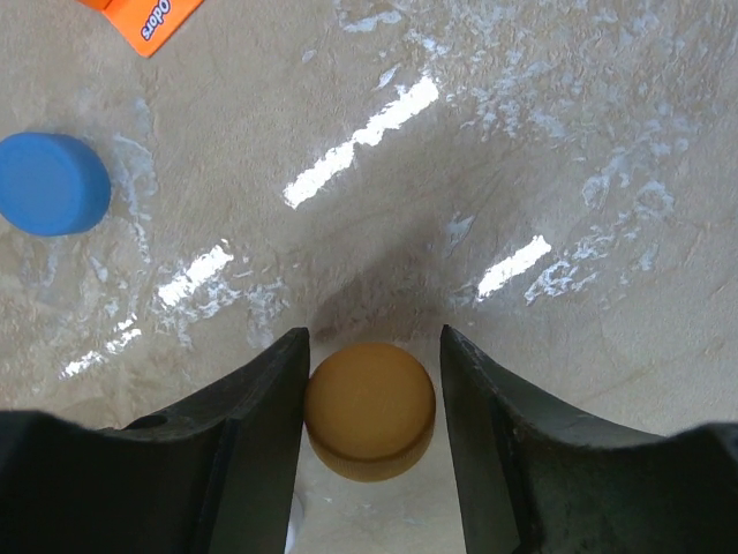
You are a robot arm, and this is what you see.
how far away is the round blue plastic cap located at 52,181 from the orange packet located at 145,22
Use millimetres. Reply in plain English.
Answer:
distance from the orange packet located at 145,22 to the round blue plastic cap located at 52,181 is roughly 56 millimetres
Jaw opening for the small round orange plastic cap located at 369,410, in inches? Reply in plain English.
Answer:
Side to side, the width of the small round orange plastic cap located at 369,410 is about 1.5 inches.
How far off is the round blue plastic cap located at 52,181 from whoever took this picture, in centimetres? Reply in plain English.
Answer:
The camera is separated from the round blue plastic cap located at 52,181 by 13.8 centimetres.
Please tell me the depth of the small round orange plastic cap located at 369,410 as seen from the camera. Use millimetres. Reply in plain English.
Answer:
The small round orange plastic cap located at 369,410 has a depth from the camera of 127 millimetres.
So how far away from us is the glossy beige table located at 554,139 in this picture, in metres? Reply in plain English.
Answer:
The estimated depth of the glossy beige table located at 554,139 from the camera is 0.140 metres.
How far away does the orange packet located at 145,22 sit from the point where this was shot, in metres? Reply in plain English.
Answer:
The orange packet located at 145,22 appears at a camera distance of 0.135 metres.
